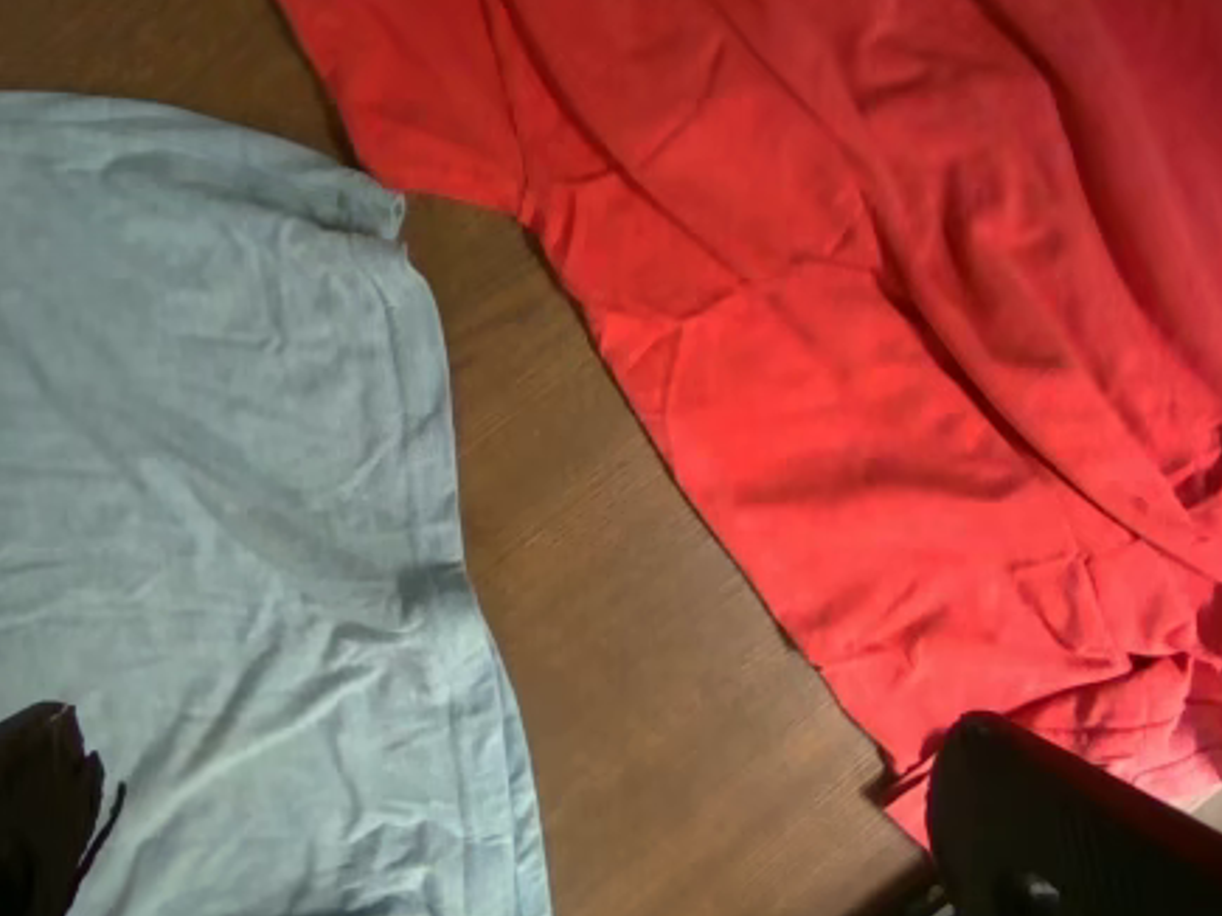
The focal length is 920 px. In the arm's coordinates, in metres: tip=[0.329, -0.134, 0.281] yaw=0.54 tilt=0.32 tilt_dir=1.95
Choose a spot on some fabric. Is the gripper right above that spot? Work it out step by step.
Fabric: pixel (40, 442)
Going straight down, the gripper lands at: (477, 426)
Error right in the image ≈ -0.179 m
Error up in the image ≈ -0.006 m
Image right, in the arm's axes = (cos(yaw), sin(yaw)) = (cos(0.54), sin(0.54)) = (0.858, 0.514)
Image up, in the arm's axes = (-sin(yaw), cos(yaw)) = (-0.514, 0.858)
Move = error right × image right + error up × image up = -0.179 × (0.858, 0.514) + (-0.006) × (-0.514, 0.858) = (-0.150, -0.097) m
Goal = tip + move = (0.329, -0.134) + (-0.150, -0.097) = (0.179, -0.231) m
Distance to move = √((-0.150)² + (-0.097)²) = 0.179 m
Lined up (within 0.02 m)? 0.179 ≥ 0.02, so no
